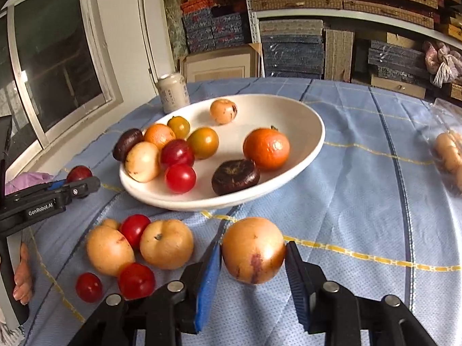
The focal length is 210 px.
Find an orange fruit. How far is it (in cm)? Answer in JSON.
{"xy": [265, 145], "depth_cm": 18.6}
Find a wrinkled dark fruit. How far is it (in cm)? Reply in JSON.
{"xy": [233, 176], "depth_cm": 17.8}
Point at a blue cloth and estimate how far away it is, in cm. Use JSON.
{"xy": [371, 211], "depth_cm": 17.1}
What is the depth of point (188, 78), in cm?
132.8
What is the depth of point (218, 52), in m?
1.16
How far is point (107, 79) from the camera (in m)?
0.98
